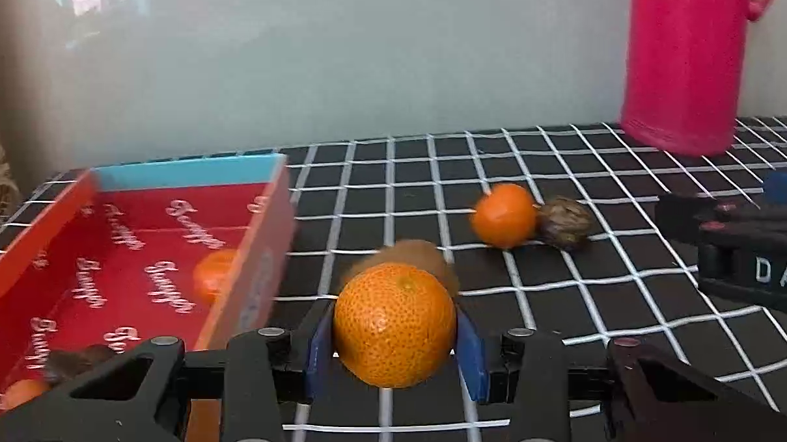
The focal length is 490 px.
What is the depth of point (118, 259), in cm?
32.8
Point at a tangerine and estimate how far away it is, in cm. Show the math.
Location: (506, 213)
Endpoints: (482, 241), (530, 194)
Size in pixels = √((530 - 482)² + (241 - 194)²) = 67 px
Real size ≈ 4.4 cm
Depth = focal length × real size / size in pixels = 490 × 4.4 / 67 = 32.2 cm
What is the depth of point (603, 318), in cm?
25.7
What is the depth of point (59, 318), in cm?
26.6
